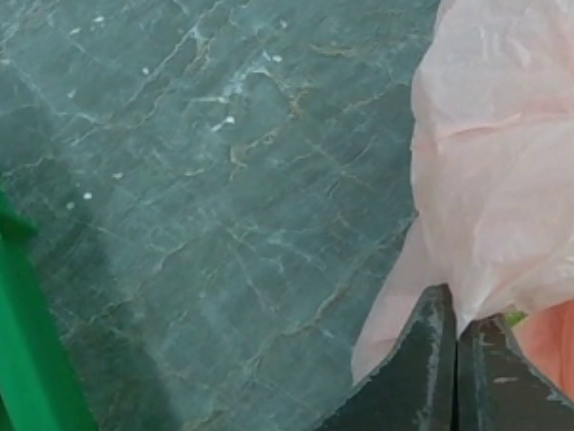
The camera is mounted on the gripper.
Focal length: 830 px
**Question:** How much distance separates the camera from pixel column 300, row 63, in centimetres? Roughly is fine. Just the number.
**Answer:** 34

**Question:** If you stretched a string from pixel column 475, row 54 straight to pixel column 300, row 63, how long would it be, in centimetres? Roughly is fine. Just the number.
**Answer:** 20

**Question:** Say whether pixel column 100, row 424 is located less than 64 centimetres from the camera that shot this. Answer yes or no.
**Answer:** Yes.

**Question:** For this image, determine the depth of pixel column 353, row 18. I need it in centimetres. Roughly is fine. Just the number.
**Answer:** 34

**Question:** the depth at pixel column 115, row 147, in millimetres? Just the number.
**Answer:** 343

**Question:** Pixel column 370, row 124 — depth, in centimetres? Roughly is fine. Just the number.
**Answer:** 32

